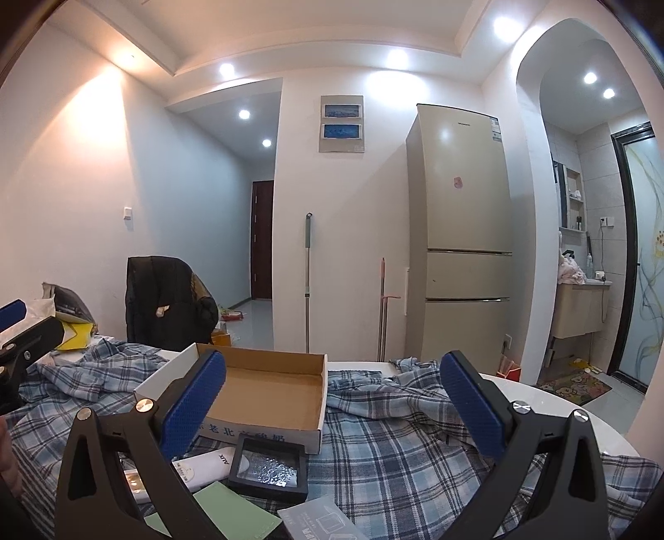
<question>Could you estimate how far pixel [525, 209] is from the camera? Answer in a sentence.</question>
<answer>The camera is separated from pixel [525, 209] by 1257 mm.</answer>
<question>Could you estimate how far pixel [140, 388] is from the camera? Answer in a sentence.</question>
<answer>The camera is separated from pixel [140, 388] by 236 mm.</answer>
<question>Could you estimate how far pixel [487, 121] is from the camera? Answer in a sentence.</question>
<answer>The camera is separated from pixel [487, 121] by 1052 mm.</answer>
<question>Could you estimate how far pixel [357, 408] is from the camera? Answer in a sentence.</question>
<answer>The camera is separated from pixel [357, 408] by 313 mm.</answer>
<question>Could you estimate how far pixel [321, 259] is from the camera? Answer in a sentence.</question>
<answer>The camera is separated from pixel [321, 259] by 1713 mm.</answer>
